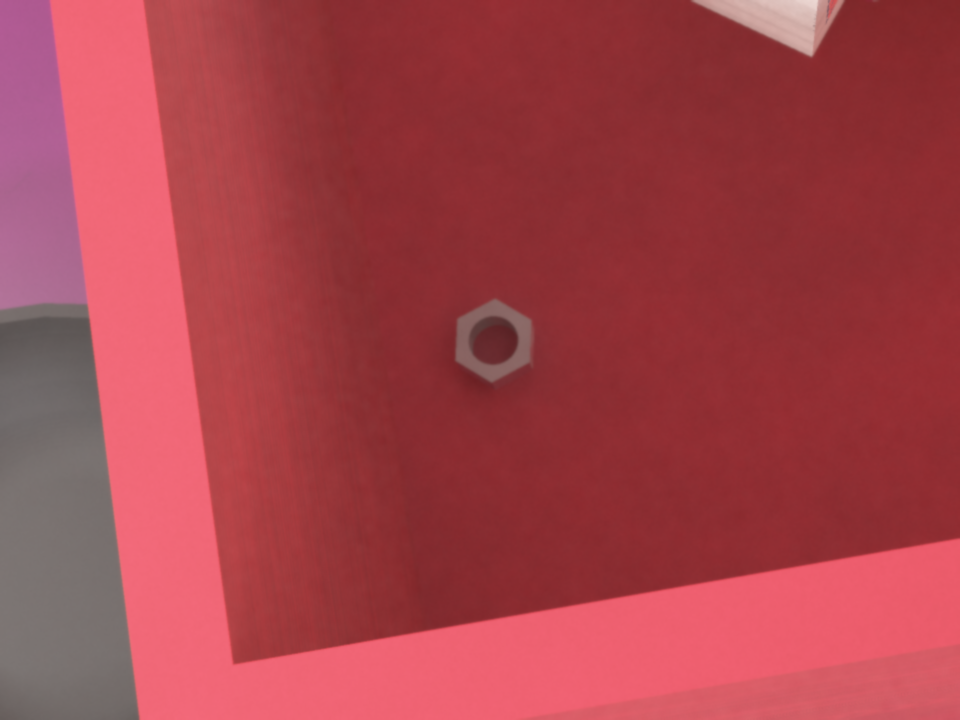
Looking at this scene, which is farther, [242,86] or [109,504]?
[109,504]

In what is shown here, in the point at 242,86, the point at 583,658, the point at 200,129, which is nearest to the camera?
the point at 583,658

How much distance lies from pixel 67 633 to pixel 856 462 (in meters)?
0.174

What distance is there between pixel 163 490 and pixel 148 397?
0.012 m

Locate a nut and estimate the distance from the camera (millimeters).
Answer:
[487,319], 491 millimeters

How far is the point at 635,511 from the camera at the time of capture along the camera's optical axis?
0.485 metres

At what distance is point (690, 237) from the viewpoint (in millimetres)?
496

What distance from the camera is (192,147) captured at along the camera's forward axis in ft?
0.994

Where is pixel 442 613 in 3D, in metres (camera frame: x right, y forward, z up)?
(-0.008, 0.484, -0.054)

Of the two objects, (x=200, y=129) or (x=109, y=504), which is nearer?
(x=200, y=129)

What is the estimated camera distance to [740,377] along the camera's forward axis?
0.489 m

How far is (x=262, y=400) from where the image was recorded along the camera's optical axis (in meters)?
0.323

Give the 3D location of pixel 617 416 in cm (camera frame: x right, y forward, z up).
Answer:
(3.0, 49.0, -1.2)

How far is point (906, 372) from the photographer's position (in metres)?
0.485

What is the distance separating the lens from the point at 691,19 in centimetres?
50.7

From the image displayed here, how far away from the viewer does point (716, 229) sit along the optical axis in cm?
49.6

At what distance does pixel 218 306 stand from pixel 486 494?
195 millimetres

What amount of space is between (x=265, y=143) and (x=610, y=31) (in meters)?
0.156
